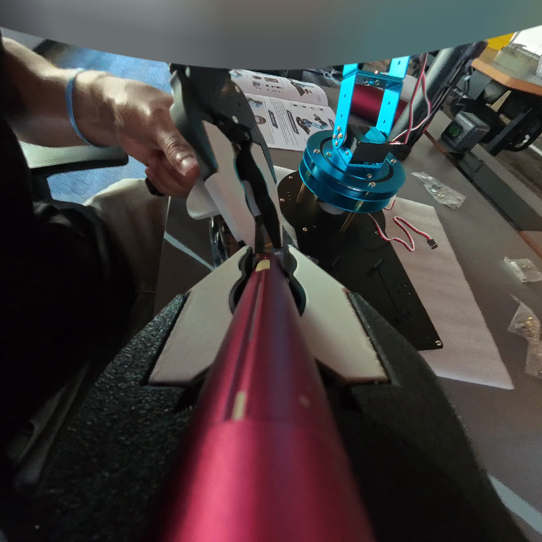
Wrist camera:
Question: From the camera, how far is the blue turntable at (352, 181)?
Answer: Around 235 millimeters.

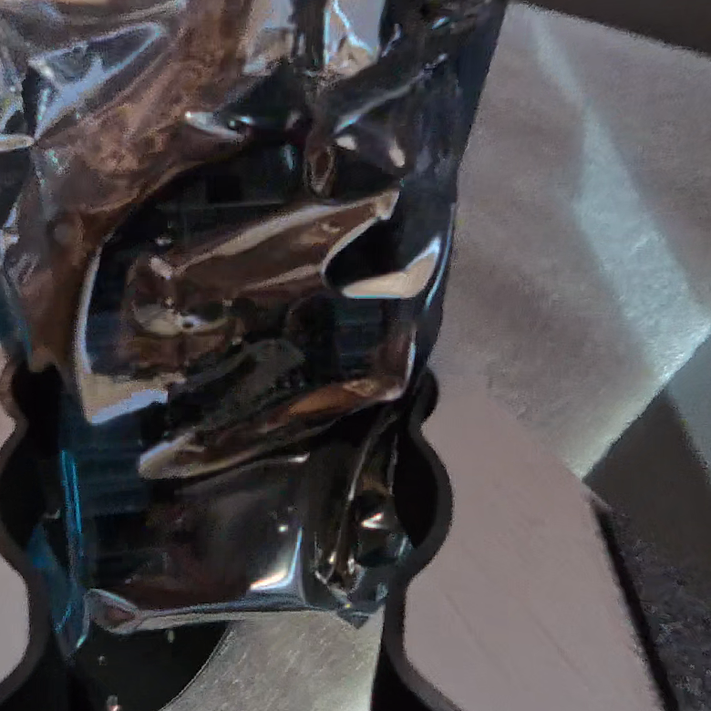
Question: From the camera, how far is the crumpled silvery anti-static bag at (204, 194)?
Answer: Around 104 millimeters.

